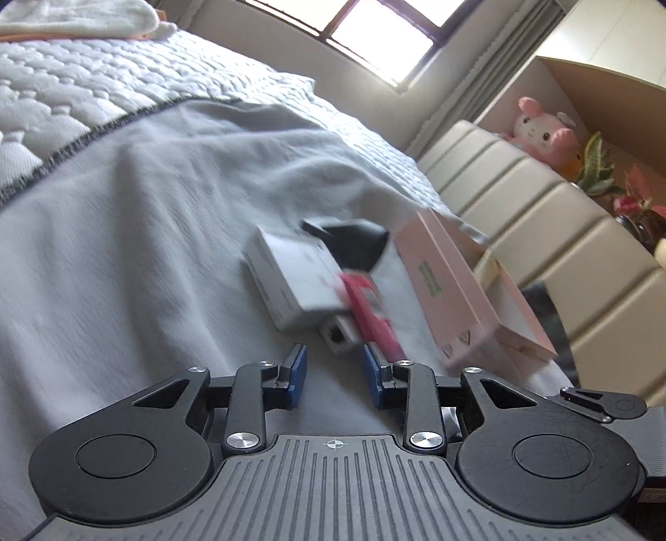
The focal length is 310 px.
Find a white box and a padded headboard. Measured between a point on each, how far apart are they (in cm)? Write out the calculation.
White box: pixel (291, 274), depth: about 19.1 cm
Padded headboard: pixel (541, 232), depth: about 63.9 cm
Offset across the image: about 54.8 cm
Depth offset = 63.9 - 19.1 = 44.8 cm
Total distance = sqrt(offset across the image^2 + depth offset^2) = sqrt(54.8^2 + 44.8^2) = 70.8 cm
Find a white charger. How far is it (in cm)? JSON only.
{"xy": [339, 333], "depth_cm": 20.3}
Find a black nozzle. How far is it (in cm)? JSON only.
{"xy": [354, 246], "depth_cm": 27.5}
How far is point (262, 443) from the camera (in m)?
0.06
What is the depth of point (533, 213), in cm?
68.5
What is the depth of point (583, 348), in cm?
43.3
